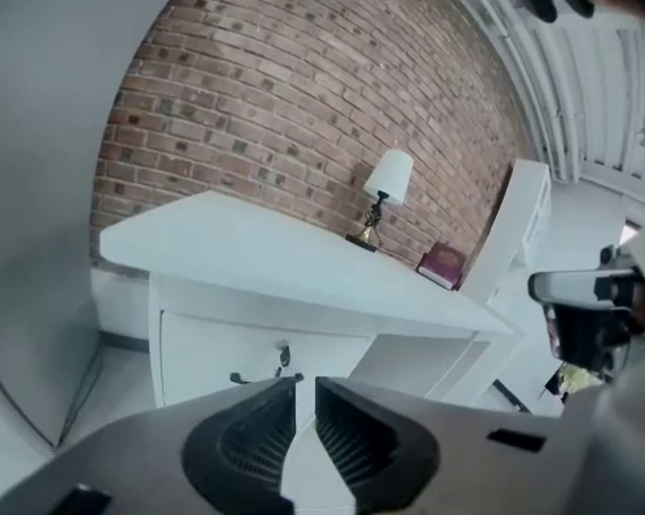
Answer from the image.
What depth does the camera see pixel [389, 328] at, in cm? -> 32 cm.
How far is pixel [389, 328] from pixel [368, 228], in cm? -> 50 cm.
What's the distance from my viewpoint to pixel [156, 307], in cm? -> 16 cm.
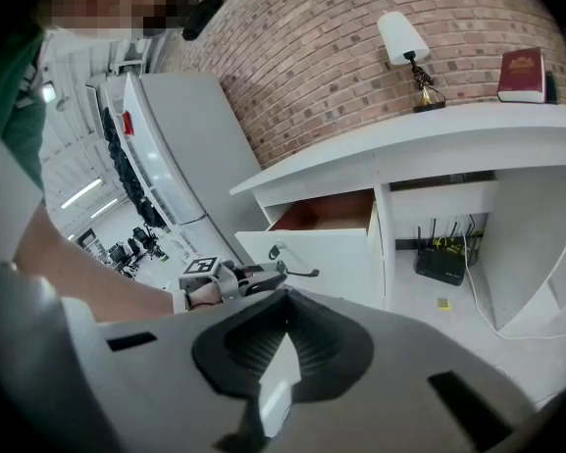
What depth does the camera see pixel [219, 162] at, in cm? -> 72 cm.
How far is pixel [158, 294] from pixel [263, 126], in cm? -> 99 cm.
What's the distance from my viewpoint to pixel [418, 261], in cm? -> 63 cm.
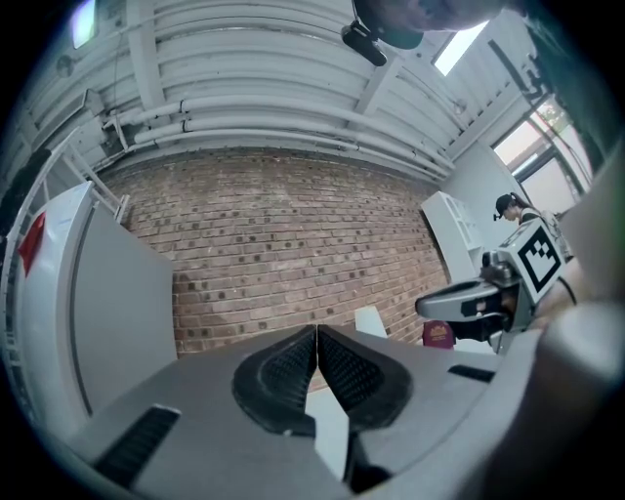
What depth does the camera see pixel [296, 119] at, in cm? -> 95 cm.
How far is pixel [246, 269] from pixel [311, 290], in cm? -> 37 cm.
What's the distance from my viewpoint to pixel [191, 268], in cm? -> 65 cm.
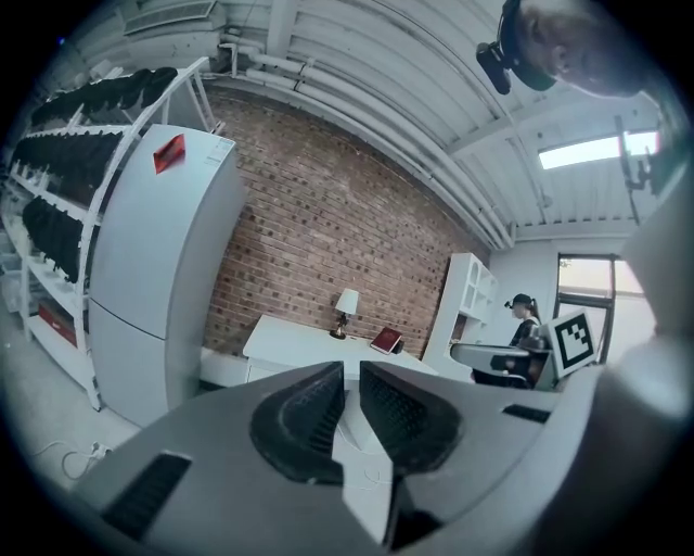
What depth does the camera see pixel [275, 200] at, in cm? -> 108 cm.
How far is pixel [305, 161] from pixel [328, 264], in cm? -> 88 cm.
What's the distance from my viewpoint to pixel [328, 264], in cm? -> 127 cm.
